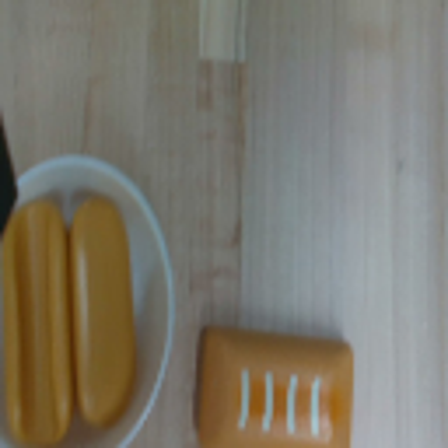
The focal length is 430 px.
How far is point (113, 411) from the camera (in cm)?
26.0
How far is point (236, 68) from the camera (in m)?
0.30
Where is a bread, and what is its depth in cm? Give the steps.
Position in the image: (278, 390)
Opposite edges: (197, 386), (351, 386)
Apparent size = 351 - 197 = 154 px
Physical size ~ 9.5 cm
Depth = focal length * physical size / apparent size = 430 * 9.5 / 154 = 26.5 cm
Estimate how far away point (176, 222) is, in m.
0.28
